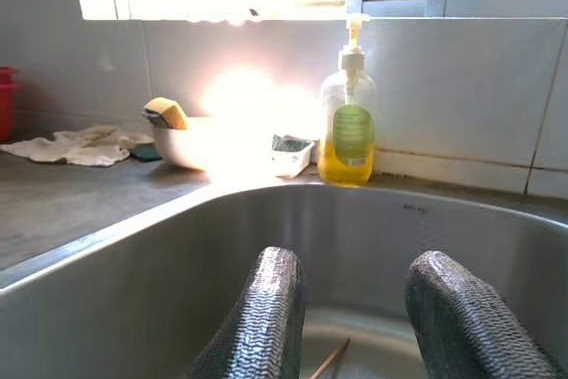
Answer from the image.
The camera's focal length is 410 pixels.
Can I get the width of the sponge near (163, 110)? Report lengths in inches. 1.3
